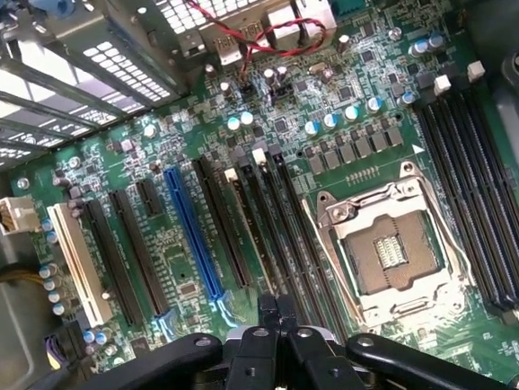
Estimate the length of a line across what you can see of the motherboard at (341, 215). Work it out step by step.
True size ~ 31.8 cm
Opposite edges: (62, 317), (512, 154)
Size in the image = sqrt((512 - 62)**2 + (317 - 154)**2) = 479 px
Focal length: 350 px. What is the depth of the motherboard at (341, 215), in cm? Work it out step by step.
Depth = focal length * true size / size in the image = 350 * 31.8 / 479 = 23.2 cm
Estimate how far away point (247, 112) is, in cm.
22.3
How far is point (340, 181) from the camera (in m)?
0.227
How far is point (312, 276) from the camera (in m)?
0.229
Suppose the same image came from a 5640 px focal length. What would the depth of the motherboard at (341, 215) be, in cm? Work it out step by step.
Depth = focal length * true size / size in the image = 5640 * 31.8 / 479 = 374.4 cm
